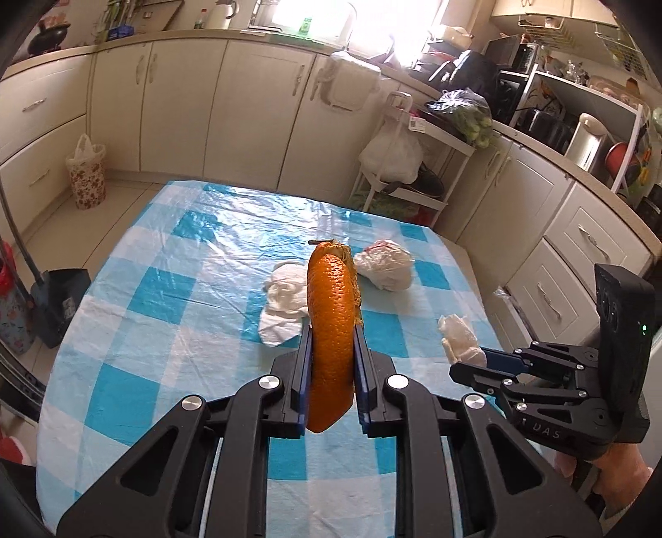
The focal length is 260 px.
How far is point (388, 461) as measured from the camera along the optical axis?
0.505 ft

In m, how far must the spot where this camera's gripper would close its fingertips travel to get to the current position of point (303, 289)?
0.124

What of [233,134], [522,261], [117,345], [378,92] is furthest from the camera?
[233,134]

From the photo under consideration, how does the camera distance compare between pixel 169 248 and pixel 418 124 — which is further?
pixel 418 124

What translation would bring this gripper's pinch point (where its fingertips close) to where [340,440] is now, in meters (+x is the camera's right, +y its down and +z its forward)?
(0.008, 0.094, 0.030)

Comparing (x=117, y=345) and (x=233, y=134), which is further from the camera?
(x=233, y=134)

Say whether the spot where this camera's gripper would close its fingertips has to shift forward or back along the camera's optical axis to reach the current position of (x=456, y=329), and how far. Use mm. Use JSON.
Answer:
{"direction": "forward", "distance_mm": 54}

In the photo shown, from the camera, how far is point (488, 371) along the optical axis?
0.476ft

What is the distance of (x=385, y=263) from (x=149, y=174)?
1.267 m

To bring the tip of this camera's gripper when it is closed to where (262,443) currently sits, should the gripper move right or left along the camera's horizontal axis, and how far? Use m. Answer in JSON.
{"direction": "left", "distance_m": 0.017}

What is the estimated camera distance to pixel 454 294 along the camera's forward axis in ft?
1.136

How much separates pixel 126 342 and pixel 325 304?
17.2 centimetres

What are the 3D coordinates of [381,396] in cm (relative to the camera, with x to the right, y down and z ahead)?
(1.7, 4.1, 7.4)

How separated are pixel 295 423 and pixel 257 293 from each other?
0.191 m

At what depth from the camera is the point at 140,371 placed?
5.60 inches

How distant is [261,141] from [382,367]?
3.626 feet

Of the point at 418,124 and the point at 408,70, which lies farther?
the point at 408,70

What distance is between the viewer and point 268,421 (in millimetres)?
63

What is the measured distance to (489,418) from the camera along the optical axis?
5.4 cm

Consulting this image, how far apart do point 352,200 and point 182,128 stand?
2.762 ft

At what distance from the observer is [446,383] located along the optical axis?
227 mm

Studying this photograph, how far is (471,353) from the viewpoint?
173mm

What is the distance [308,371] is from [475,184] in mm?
1088

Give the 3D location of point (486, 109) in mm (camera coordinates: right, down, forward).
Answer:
(579, -588, 667)

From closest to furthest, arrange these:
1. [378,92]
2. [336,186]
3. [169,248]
[169,248]
[378,92]
[336,186]

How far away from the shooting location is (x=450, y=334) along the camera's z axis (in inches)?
7.33

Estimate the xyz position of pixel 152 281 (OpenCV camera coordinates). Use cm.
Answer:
(-17.1, 1.2, 20.4)
